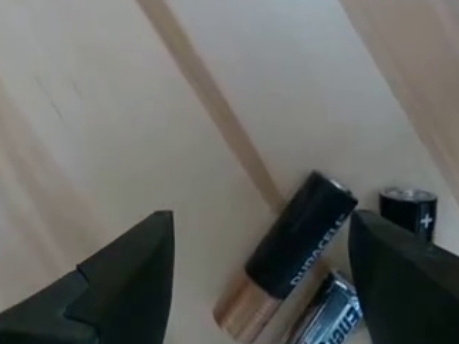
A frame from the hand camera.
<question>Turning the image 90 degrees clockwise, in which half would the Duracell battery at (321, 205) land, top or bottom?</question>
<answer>bottom</answer>
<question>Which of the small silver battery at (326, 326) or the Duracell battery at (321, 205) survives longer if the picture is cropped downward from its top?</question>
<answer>the small silver battery</answer>
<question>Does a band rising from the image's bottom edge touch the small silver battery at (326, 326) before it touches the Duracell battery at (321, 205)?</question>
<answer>yes</answer>
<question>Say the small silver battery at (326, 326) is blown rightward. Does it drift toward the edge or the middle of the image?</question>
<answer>the edge</answer>
